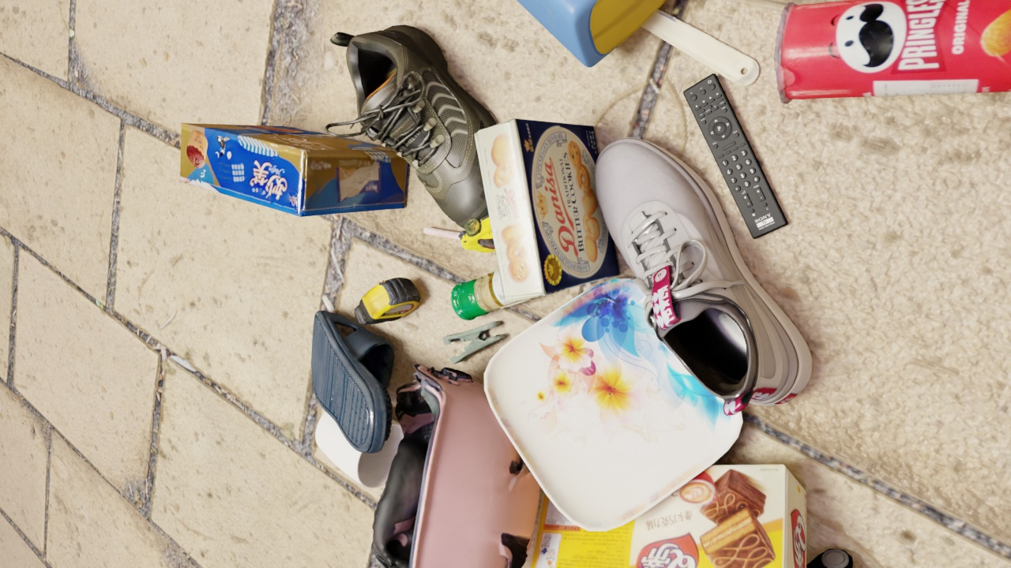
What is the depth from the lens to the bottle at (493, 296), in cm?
74.0
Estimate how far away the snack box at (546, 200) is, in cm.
63.4
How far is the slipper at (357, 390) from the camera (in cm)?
83.1
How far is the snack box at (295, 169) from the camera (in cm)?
80.6
